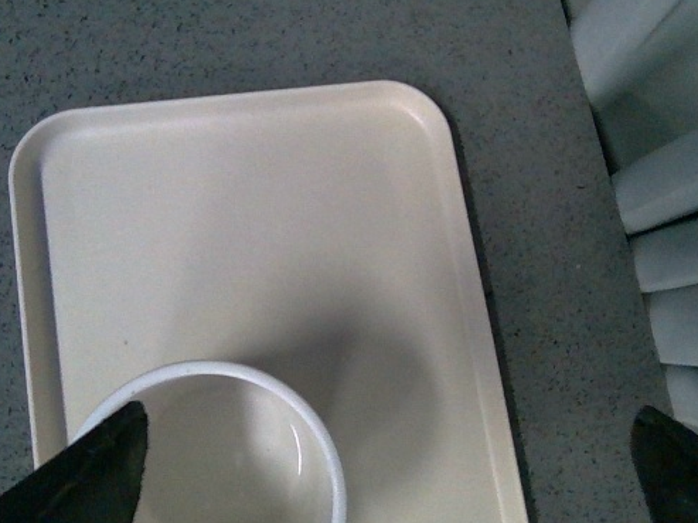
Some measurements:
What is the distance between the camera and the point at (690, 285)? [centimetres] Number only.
28.2
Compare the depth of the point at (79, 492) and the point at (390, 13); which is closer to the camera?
point at (79, 492)
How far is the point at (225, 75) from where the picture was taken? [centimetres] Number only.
28.7
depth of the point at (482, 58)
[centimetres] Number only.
31.6
